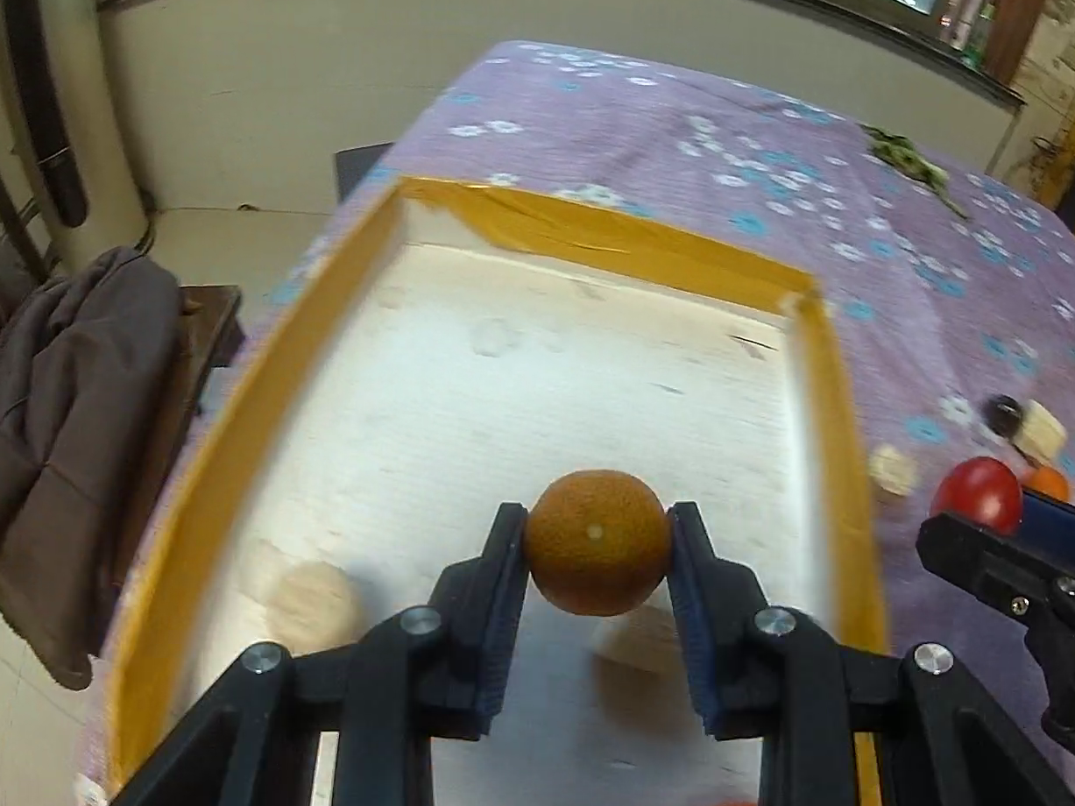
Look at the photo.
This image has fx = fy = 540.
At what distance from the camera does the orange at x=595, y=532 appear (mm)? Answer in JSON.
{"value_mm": 101}
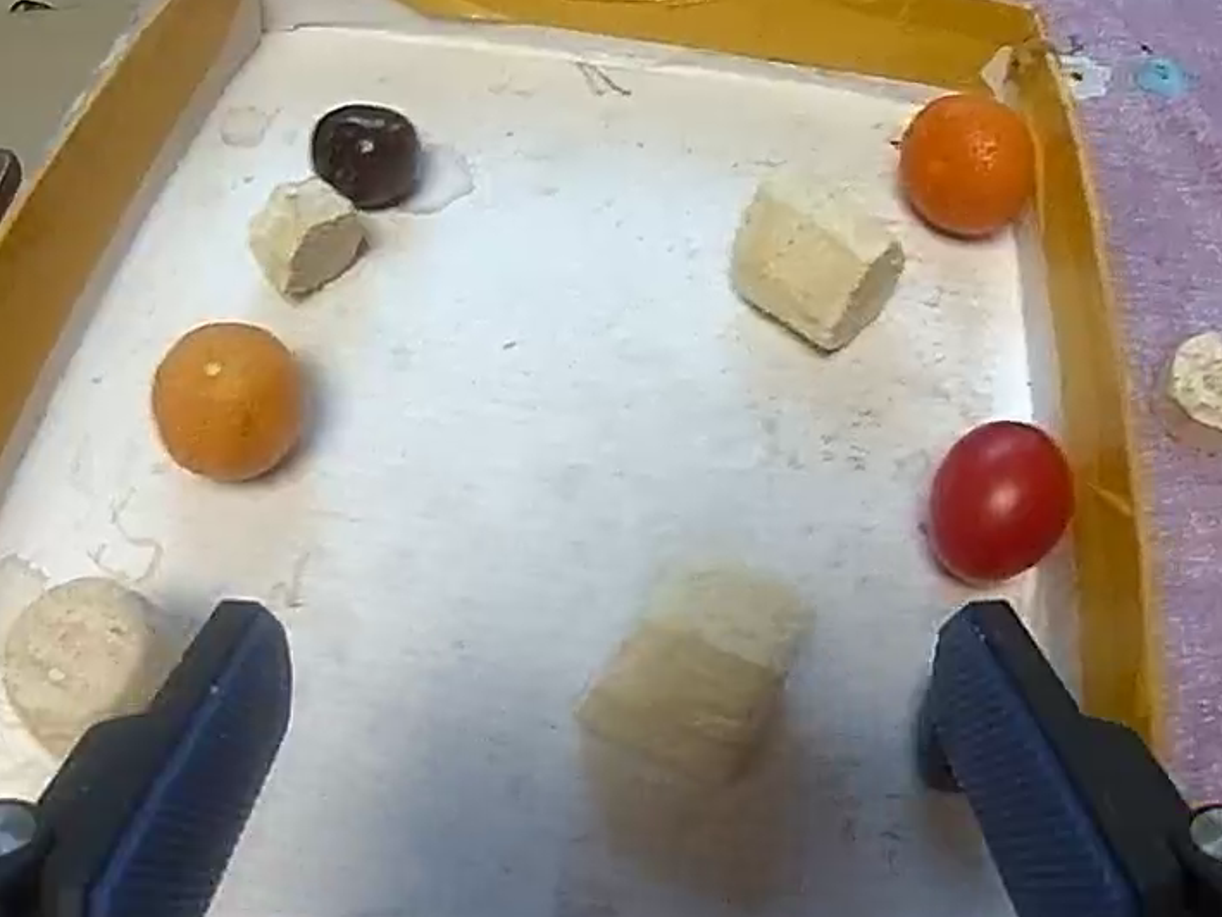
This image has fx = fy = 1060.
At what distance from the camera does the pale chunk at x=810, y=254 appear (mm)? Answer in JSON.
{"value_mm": 223}
